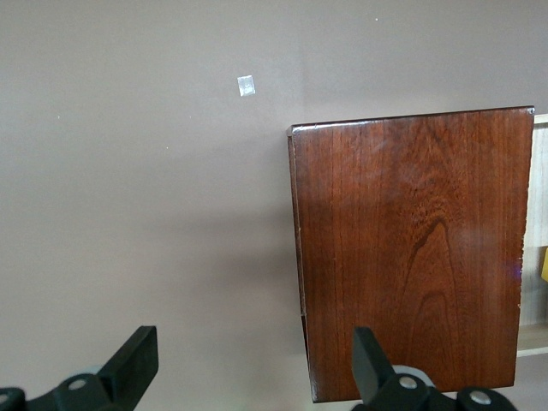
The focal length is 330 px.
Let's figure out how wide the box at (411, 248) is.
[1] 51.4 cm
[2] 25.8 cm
2
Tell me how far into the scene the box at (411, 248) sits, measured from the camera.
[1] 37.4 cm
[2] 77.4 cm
1
